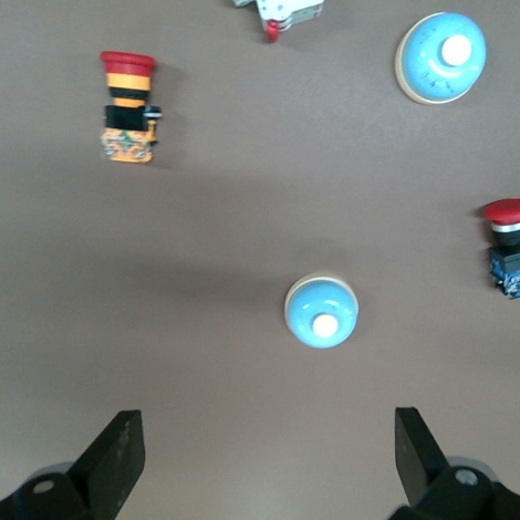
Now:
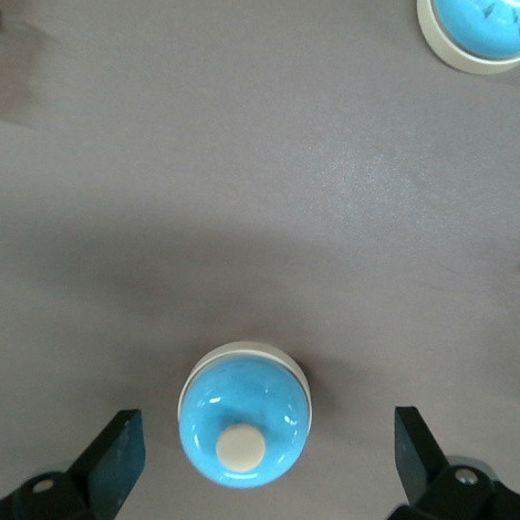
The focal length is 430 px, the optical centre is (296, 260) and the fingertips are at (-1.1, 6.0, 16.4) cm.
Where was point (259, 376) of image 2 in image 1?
[327, 291]
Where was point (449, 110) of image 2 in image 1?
[418, 127]
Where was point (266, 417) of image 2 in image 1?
[335, 310]
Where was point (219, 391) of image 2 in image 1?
[308, 301]
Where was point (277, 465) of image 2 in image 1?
[343, 333]
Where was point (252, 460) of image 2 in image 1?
[330, 332]
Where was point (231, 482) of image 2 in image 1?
[321, 345]
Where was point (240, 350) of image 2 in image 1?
[316, 278]
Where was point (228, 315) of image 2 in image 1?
[306, 260]
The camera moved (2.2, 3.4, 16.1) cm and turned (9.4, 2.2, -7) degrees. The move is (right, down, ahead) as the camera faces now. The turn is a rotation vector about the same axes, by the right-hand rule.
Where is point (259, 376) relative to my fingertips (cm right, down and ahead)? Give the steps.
Same point in image 1: (327, 291)
Lens distortion: small
With the camera's turn undone = (327, 291) rotated by (-9.4, -2.2, 7) degrees = (303, 366)
Disparity in x = 303 - 259 = 44 px
Pixels from centre = 303 - 296 = 7 px
Depth = (focal length × move right - pixels from centre × move ahead) / disparity = (430 × 2.2 - 7 × 16.1) / 44 = (946 - 112.7) / 44 = 833.3 / 44 = 18.9 cm
Right of the camera = (x - centre x) × depth / focal length = (259 - 296) × 18.9 / 430 = -1.6 cm
Down from the camera = (y - centre y) × depth / focal length = (376 - 260) × 18.9 / 430 = 5.1 cm
From the fingertips = (right, down, depth) - fingertips = (-1.6, 5.1, 18.9) - (-1.1, 6.0, 16.4) = (-0.5, -0.9, 2.5) cm
Between the fingers? no
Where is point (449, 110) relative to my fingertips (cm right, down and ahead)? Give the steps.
Same point in image 1: (418, 127)
Lens distortion: small
With the camera's turn undone = (418, 127) rotated by (-9.4, -2.2, 7) degrees = (407, 216)
Disparity in y = 216 - 110 = 106 px
Pixels from centre = 216 - 260 = -44 px
Depth = (focal length × move down - pixels from centre × move ahead) / disparity = (430 × 3.4 - (-44) × 16.1) / 106 = (1462 - (-708.4)) / 106 = 2170.4 / 106 = 20.5 cm
Right of the camera = (x - centre x) × depth / focal length = (449 - 296) × 20.5 / 430 = 7.3 cm
Down from the camera = (y - centre y) × depth / focal length = (110 - 260) × 20.5 / 430 = -7.2 cm
From the fingertips = (right, down, depth) - fingertips = (7.3, -7.2, 20.5) - (-1.1, 6.0, 16.4) = (8.4, -13.2, 4.1) cm
Between the fingers? no
